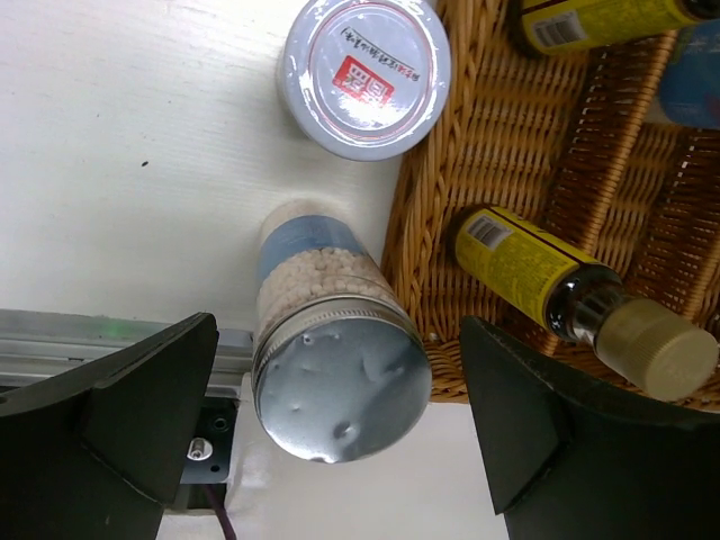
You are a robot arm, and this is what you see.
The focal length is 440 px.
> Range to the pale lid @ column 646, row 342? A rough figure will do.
approx. 15cm
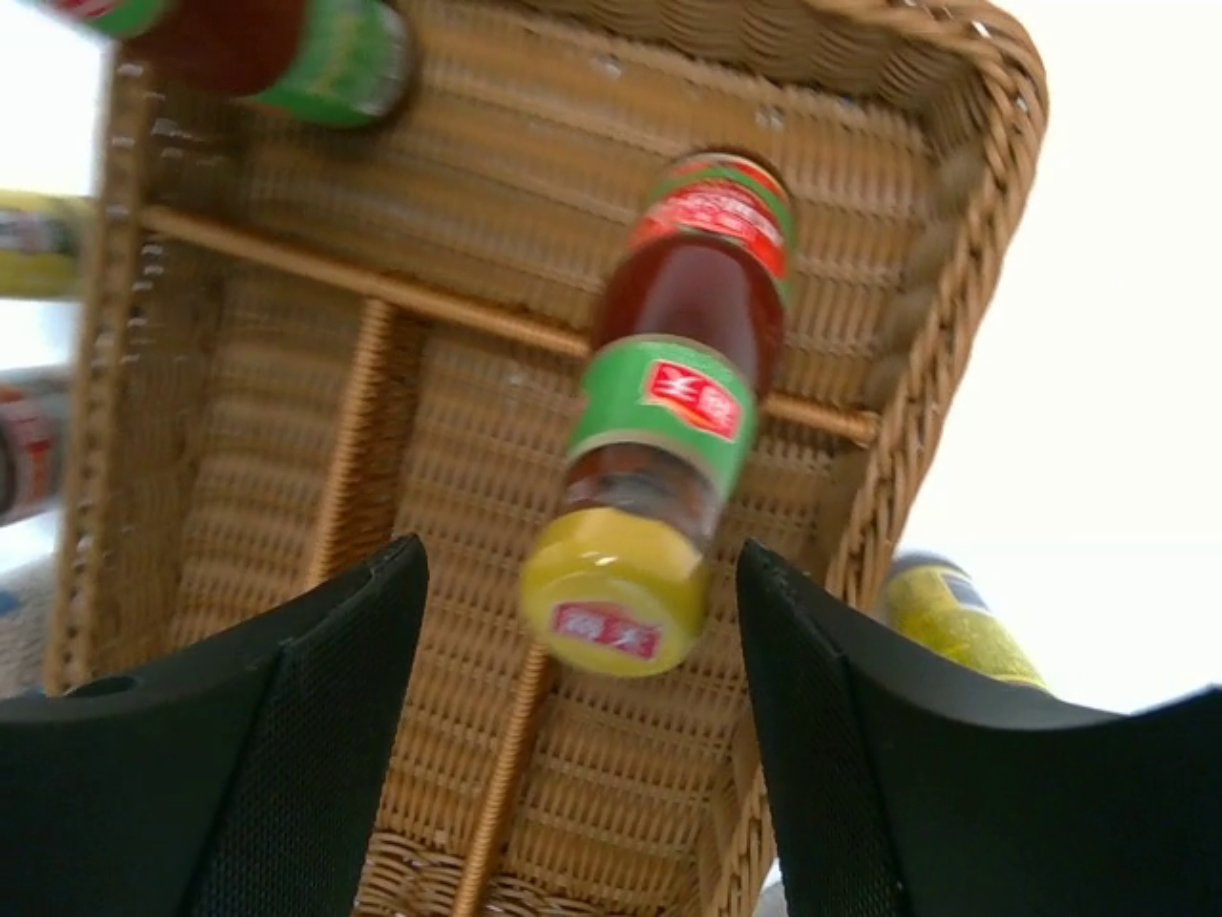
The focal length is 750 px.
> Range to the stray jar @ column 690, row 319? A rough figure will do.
approx. 17cm
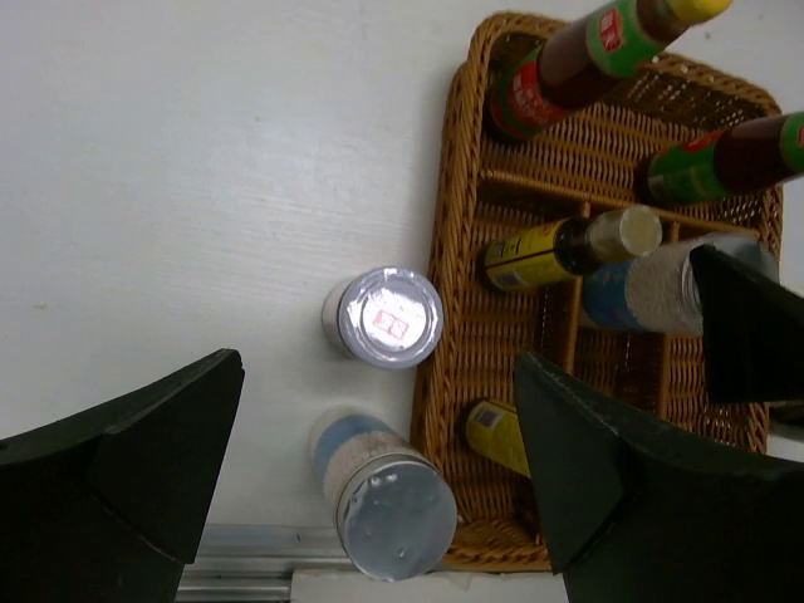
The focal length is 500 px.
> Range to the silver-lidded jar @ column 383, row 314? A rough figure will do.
approx. 29cm
